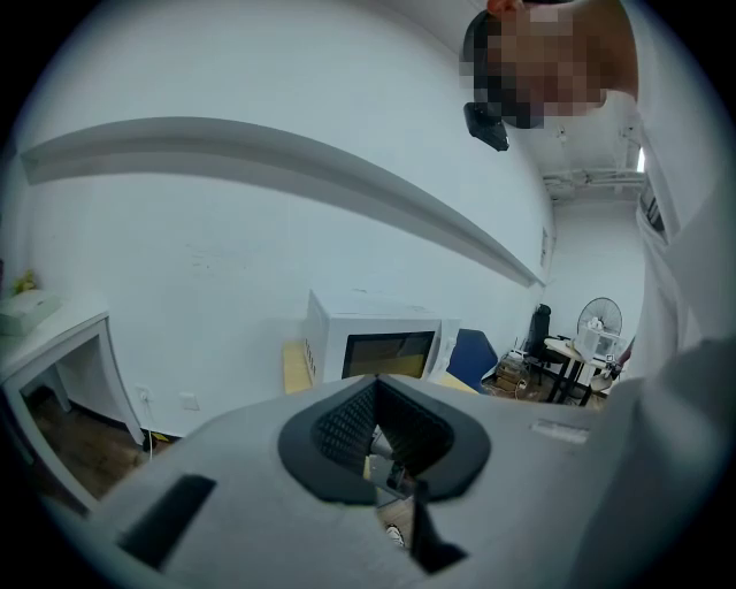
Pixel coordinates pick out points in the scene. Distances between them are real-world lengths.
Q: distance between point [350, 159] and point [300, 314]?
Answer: around 64.5 cm
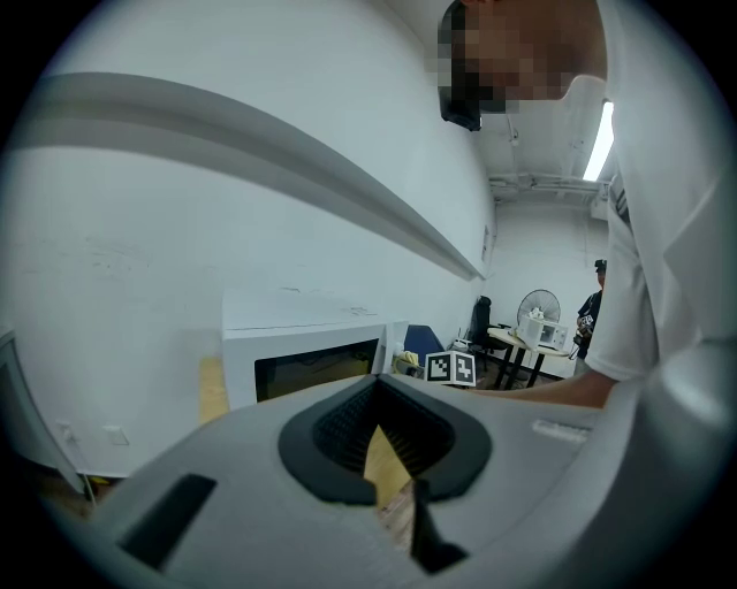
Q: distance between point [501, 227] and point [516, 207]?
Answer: around 52.0 cm
